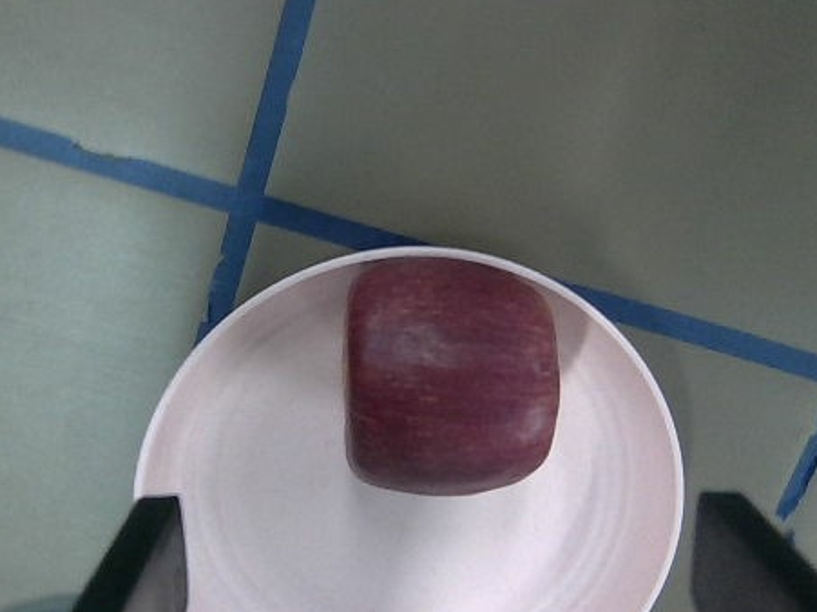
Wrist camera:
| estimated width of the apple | 2.4 inches. |
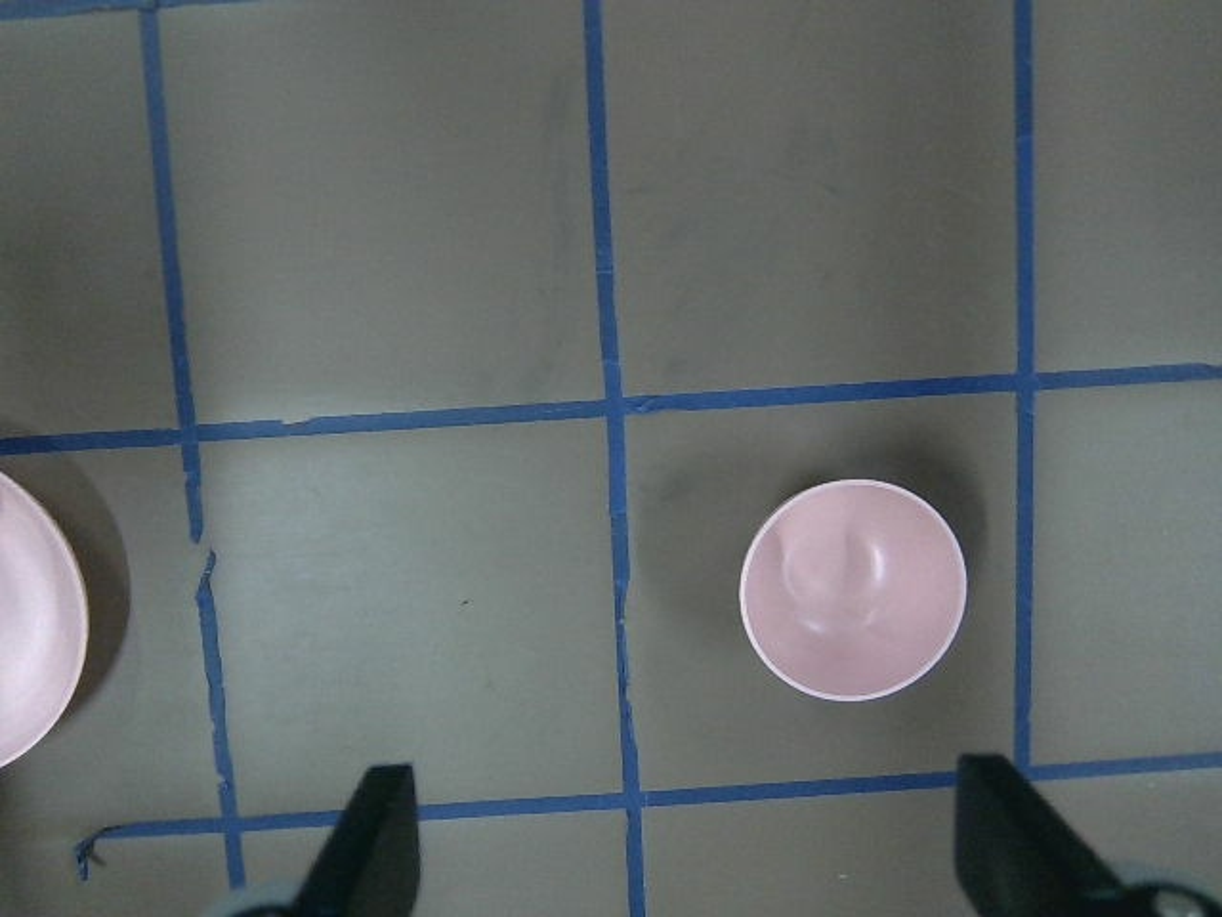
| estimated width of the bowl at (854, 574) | 4.7 inches. |
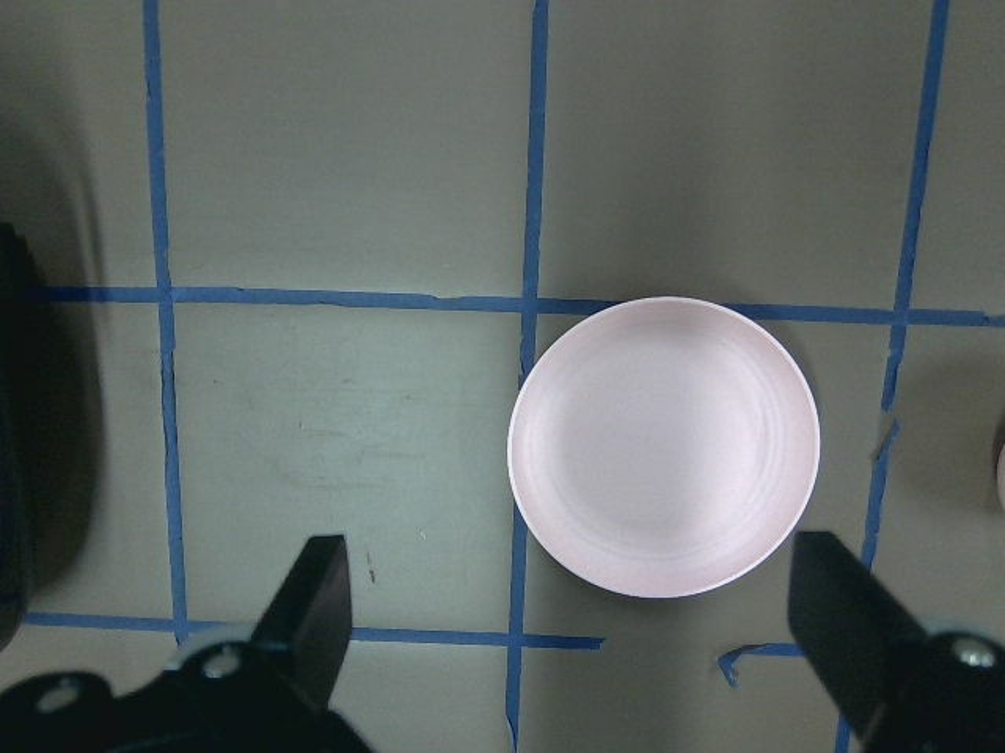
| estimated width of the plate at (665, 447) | 7.8 inches. |
